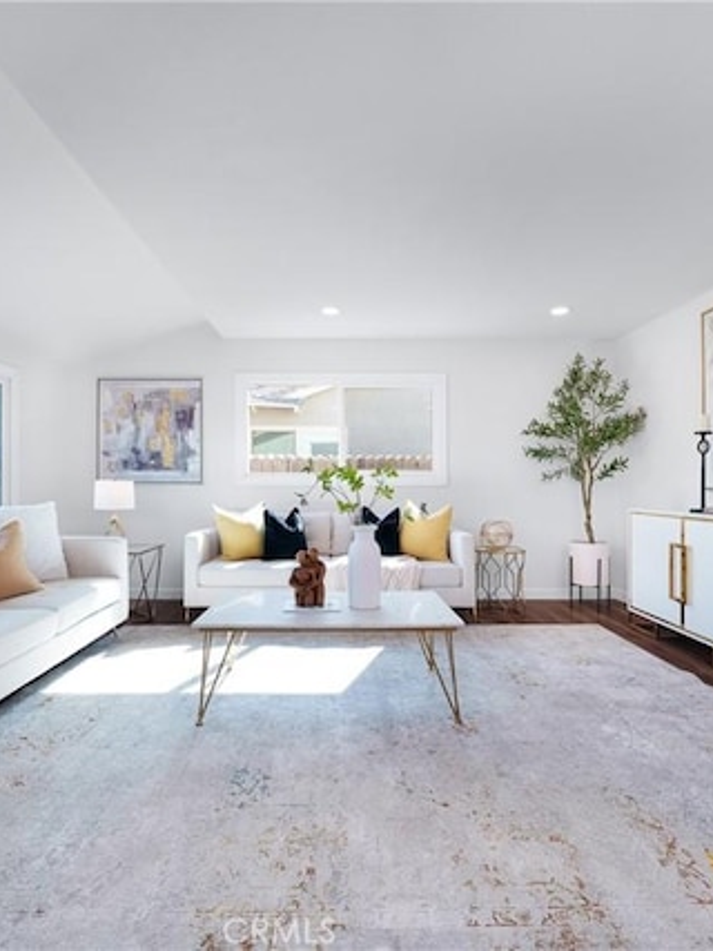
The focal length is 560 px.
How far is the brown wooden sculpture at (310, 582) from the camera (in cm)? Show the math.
Edge pixels: (308, 548), (307, 608)
Real size: about 29.4 cm
Apparent size = sqrt((308 - 307)^2 + (608 - 548)^2) = 60 px
Distance = focal length * real size / apparent size = 560 * 29.4 / 60 = 274.4 cm
